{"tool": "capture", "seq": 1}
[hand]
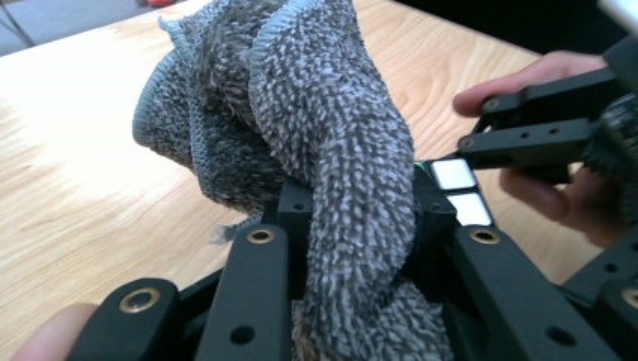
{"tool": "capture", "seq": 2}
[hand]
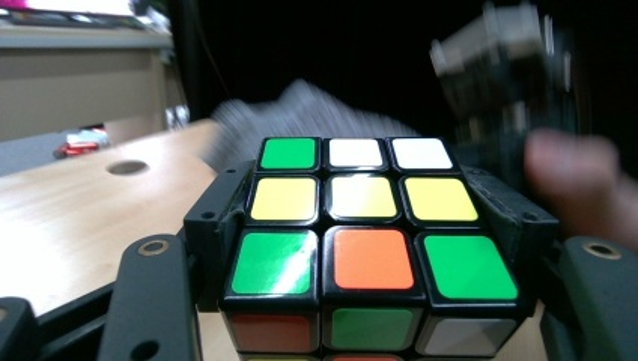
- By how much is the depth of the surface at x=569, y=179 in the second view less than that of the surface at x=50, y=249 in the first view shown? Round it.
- 3 in
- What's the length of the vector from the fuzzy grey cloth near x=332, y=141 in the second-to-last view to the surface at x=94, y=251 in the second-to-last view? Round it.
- 8 in
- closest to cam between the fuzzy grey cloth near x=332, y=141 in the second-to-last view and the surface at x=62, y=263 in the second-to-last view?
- the fuzzy grey cloth near x=332, y=141 in the second-to-last view
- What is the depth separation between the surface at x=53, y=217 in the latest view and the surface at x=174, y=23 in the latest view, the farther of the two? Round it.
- 41 in
